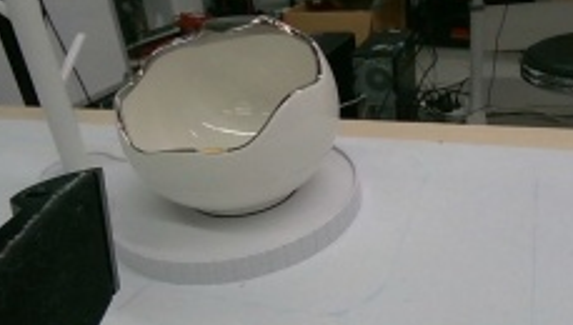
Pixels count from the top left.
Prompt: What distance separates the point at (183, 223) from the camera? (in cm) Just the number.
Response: 33.6

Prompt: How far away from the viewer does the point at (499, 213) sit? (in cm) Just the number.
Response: 32.0

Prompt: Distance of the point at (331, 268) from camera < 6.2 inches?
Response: no

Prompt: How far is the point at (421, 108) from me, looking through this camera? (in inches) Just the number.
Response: 78.5

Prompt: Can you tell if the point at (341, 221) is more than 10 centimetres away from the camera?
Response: yes

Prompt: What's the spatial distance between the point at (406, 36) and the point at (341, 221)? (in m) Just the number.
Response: 1.661

